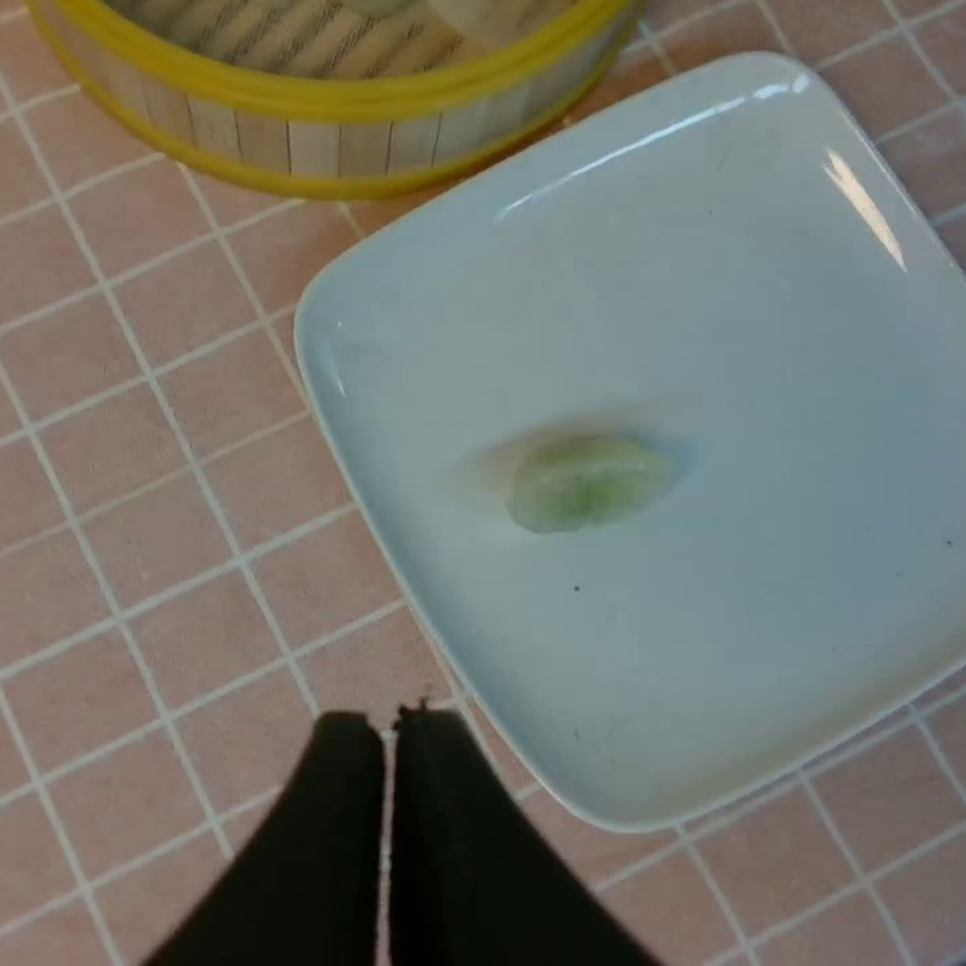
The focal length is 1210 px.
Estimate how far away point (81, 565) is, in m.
0.430
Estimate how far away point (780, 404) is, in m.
0.452
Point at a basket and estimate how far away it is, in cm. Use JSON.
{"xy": [321, 98], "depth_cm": 39.8}
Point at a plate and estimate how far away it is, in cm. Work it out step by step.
Position in the image: (684, 286)
Opposite edges: (515, 157), (870, 722)
Apparent size = √((870 - 515)² + (722 - 157)²) = 667 px
True size ≈ 23.9 cm
Distance from the camera = focal length · true size / apparent size = 1210 · 23.9 / 667 = 43.4 cm
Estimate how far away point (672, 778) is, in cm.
42.0
